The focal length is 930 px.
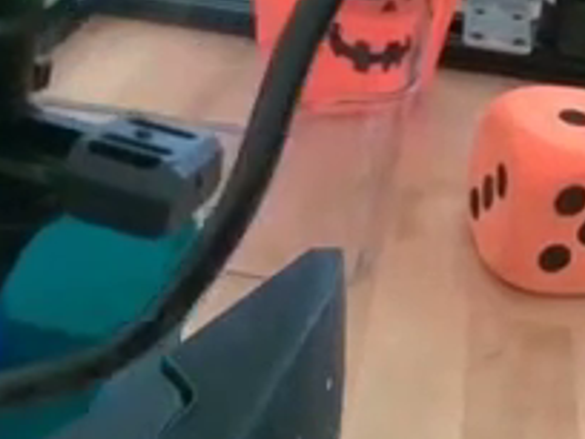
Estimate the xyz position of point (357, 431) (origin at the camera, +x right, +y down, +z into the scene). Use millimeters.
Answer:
(26, 82, 374)

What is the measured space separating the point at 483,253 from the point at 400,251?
0.042 m

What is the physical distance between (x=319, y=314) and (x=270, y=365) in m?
0.012

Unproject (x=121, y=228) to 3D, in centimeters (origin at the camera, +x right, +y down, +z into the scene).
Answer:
(-4.8, 0.2, 27.8)

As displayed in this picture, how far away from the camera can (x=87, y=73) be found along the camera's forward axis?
24.55 inches

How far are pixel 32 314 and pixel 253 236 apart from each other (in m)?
0.116

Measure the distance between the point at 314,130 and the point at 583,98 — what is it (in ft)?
0.583

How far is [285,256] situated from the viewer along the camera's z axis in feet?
1.525

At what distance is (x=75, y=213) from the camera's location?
279 millimetres

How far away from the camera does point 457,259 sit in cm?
47.4

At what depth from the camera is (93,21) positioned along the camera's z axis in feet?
2.298

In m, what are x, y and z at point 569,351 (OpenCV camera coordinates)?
(0.126, 0.059, 0.418)

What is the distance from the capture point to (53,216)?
295 mm

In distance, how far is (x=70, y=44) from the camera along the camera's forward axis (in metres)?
0.662

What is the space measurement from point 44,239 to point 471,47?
0.380 metres

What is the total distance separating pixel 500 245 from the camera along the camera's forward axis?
1.459ft

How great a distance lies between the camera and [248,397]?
2.81 inches

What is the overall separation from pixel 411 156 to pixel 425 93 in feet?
0.284
